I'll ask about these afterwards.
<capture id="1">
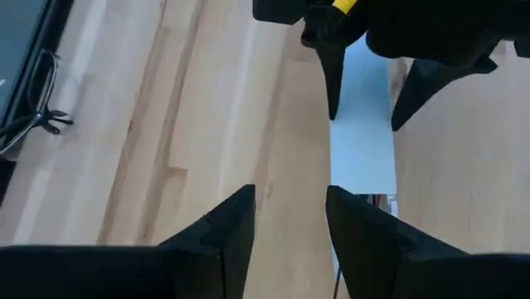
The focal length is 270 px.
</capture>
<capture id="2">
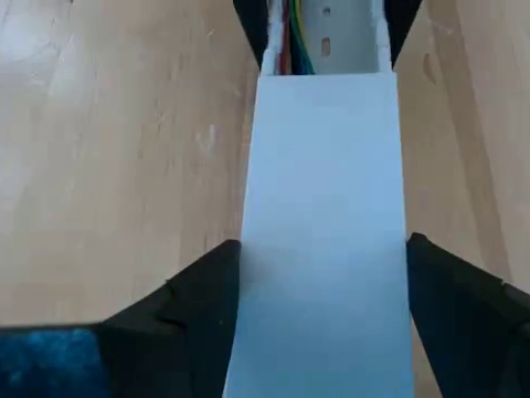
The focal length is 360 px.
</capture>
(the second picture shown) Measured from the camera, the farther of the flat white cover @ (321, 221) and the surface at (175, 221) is the surface at (175, 221).
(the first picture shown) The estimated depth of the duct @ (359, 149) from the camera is 236 millimetres.
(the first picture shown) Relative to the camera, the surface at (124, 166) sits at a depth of 322 millimetres.
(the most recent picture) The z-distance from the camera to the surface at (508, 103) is 157 millimetres.
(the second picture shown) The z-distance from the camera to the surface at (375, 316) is 90 millimetres.
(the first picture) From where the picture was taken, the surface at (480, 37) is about 118 millimetres away.
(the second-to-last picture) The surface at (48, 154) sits 336 millimetres from the camera.
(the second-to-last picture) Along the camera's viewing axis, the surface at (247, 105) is 320 millimetres out.
